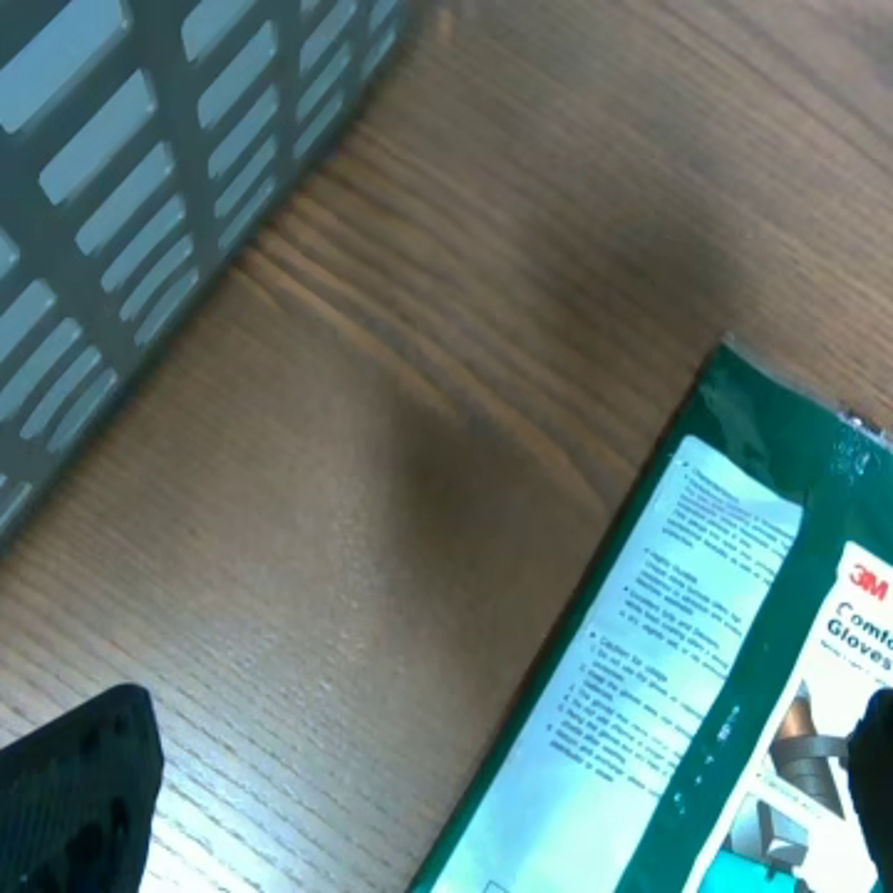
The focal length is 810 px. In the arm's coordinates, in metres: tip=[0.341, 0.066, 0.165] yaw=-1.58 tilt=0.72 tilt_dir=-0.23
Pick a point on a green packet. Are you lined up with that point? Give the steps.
Green packet: at (802, 574)
Going straight down, the gripper lands at: (392, 680)
Offset right in the picture ≈ 0.140 m
Offset up in the picture ≈ 0.036 m
Picture right, in the arm's axes = (cos(yaw), sin(yaw)) = (cos(-1.58), sin(-1.58)) = (-0.009, -1.000)
Picture up, in the arm's axes = (-sin(yaw), cos(yaw)) = (1.000, -0.009)
Move = offset right × picture right + offset up × picture up = 0.140 × (-0.009, -1.000) + 0.036 × (1.000, -0.009) = (0.035, -0.140) m
New position = tip + move = (0.341, 0.066) + (0.035, -0.140) = (0.376, -0.074) m
Distance to move = √(0.035² + (-0.140)²) = 0.144 m
Lined up (within 0.02 m)? 0.144 ≥ 0.02, so no
